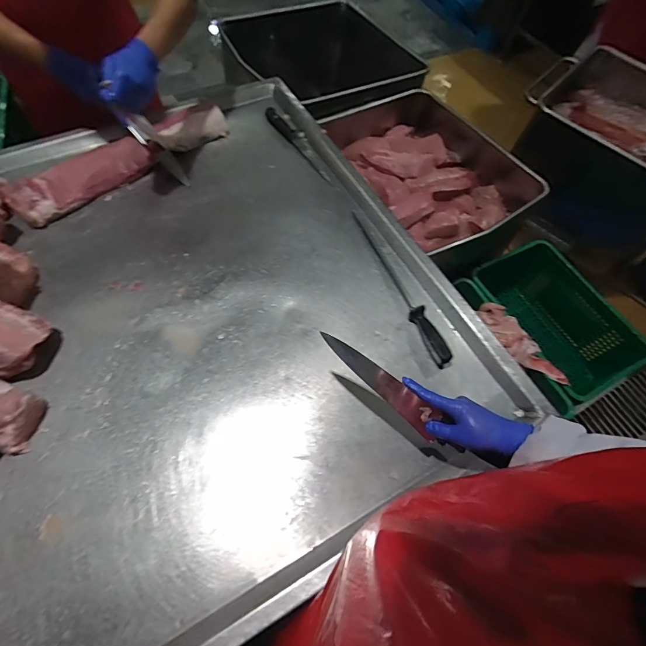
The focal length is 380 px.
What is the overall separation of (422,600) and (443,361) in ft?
1.668

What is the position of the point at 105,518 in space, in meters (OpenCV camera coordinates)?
(-0.343, 0.309, 0.595)

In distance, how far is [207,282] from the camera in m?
0.808

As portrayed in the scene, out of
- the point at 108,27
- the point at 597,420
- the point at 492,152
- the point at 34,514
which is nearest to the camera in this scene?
the point at 34,514

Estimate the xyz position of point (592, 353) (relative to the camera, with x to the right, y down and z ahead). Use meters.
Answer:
(1.047, 0.117, 1.467)

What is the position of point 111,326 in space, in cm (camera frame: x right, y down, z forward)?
(-42.3, 0.6, 75.6)

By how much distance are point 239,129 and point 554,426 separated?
0.998 meters

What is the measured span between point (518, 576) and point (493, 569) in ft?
0.061

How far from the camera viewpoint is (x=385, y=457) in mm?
653

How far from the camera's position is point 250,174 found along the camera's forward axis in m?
0.951

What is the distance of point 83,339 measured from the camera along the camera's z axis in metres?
0.744

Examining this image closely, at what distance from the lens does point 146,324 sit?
2.490ft

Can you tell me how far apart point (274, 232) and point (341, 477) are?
1.792 feet

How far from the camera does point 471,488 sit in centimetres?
36.3

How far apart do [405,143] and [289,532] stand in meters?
1.404

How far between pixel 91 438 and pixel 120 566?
20.9cm

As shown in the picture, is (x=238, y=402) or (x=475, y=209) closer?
(x=238, y=402)

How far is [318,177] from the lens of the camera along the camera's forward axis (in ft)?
3.185

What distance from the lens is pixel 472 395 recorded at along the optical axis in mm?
736

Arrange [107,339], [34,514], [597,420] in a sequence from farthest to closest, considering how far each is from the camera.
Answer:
1. [597,420]
2. [107,339]
3. [34,514]

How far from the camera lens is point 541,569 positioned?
228mm

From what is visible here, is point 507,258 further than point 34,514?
Yes
